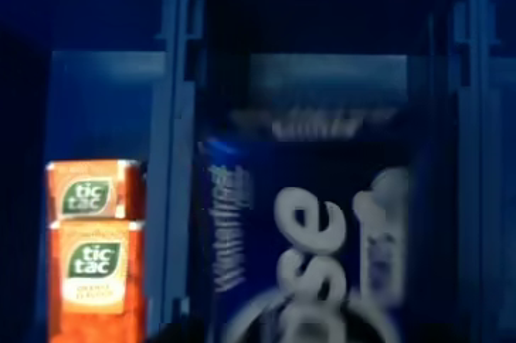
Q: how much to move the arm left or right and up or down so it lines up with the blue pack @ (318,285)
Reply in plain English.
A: 0 millimetres to the right and 14 millimetres up in the gripper's frame.
